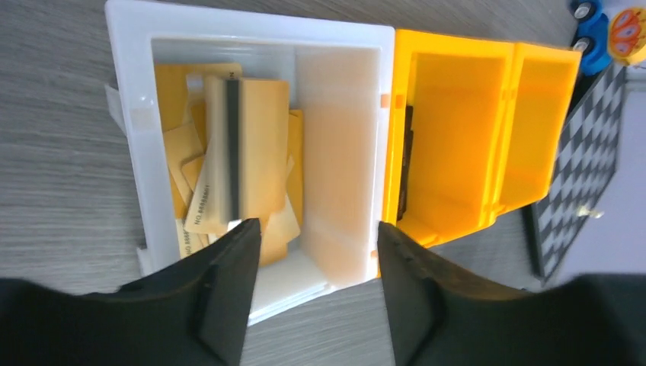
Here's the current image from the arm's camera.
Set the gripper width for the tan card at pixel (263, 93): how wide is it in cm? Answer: The real width of the tan card at pixel (263, 93) is roughly 3.0 centimeters.
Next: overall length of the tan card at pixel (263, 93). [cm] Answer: Lengthwise, the tan card at pixel (263, 93) comes in at around 8.5 centimeters.
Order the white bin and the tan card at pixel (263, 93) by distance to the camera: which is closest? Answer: In the comparison between the white bin and the tan card at pixel (263, 93), the closer to the camera is the white bin.
